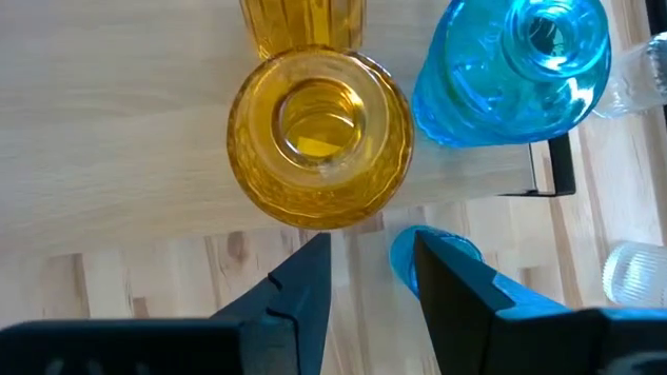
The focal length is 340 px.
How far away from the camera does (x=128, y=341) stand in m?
0.036

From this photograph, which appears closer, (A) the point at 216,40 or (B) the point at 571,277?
(A) the point at 216,40

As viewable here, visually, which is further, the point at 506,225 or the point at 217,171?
the point at 506,225

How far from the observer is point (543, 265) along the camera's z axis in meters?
0.354

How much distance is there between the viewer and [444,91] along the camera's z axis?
5.49 inches

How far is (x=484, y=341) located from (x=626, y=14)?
466 millimetres

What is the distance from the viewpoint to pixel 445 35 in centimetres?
13.4

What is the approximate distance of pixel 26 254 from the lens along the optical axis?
20.7 cm

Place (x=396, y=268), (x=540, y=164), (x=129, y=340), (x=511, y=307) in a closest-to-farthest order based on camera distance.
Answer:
(x=129, y=340), (x=511, y=307), (x=540, y=164), (x=396, y=268)

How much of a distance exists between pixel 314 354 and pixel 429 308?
3.3cm

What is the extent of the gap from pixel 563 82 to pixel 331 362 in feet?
1.079

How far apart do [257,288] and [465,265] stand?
46 millimetres

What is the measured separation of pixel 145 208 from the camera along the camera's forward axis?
208 mm

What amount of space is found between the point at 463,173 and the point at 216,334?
0.198 meters

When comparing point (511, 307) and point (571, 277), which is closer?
point (511, 307)

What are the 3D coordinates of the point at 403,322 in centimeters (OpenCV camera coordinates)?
(7.3, 14.0, 35.2)

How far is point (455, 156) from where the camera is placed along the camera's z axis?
0.209 metres

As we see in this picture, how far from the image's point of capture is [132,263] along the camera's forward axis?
1.148 feet

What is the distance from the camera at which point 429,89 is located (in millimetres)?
160

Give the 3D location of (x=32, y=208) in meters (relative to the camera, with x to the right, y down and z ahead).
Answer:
(-0.181, 0.012, 0.208)

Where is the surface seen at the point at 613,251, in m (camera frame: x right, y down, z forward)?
(0.300, 0.068, 0.355)

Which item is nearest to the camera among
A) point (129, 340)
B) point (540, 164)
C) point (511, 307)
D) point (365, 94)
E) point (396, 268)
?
point (129, 340)

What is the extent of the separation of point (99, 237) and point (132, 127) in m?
0.069
